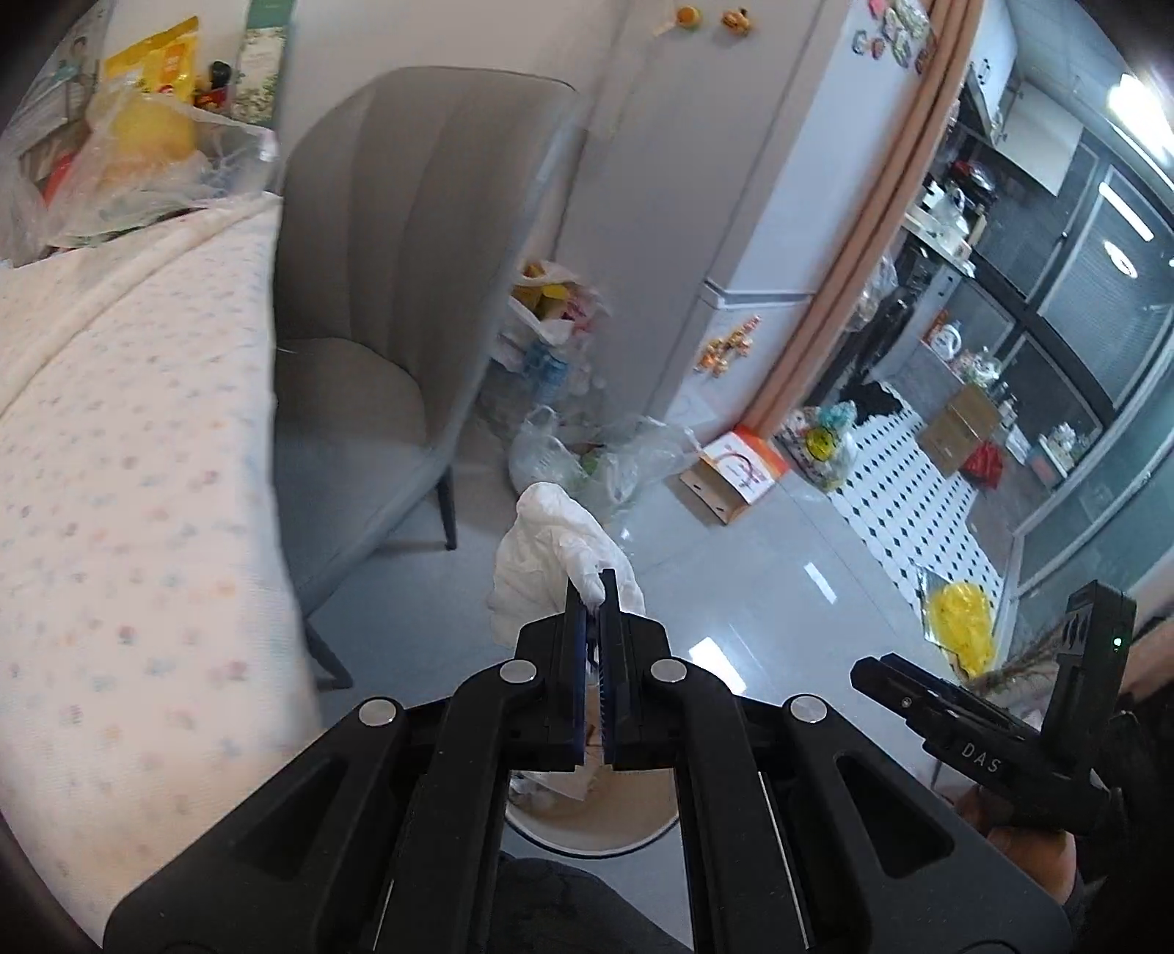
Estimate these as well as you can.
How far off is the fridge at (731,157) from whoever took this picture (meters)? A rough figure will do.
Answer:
Roughly 0.64 m.
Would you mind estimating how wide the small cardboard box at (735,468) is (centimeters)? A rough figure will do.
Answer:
Roughly 20 cm.
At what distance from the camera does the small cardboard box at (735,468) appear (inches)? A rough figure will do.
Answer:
Roughly 47 in.
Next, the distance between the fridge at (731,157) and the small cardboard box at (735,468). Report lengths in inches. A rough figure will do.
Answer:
Roughly 32 in.
